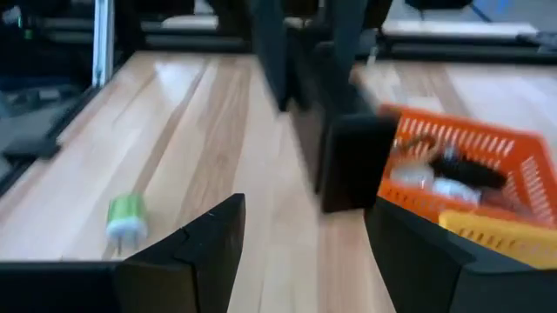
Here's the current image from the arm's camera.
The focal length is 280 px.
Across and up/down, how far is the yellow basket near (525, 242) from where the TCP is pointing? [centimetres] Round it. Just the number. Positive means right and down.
(17, 7)

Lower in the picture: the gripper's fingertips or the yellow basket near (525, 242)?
the yellow basket near (525, 242)

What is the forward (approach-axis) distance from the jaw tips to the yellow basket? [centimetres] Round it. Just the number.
7

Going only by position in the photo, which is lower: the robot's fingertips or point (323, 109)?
the robot's fingertips

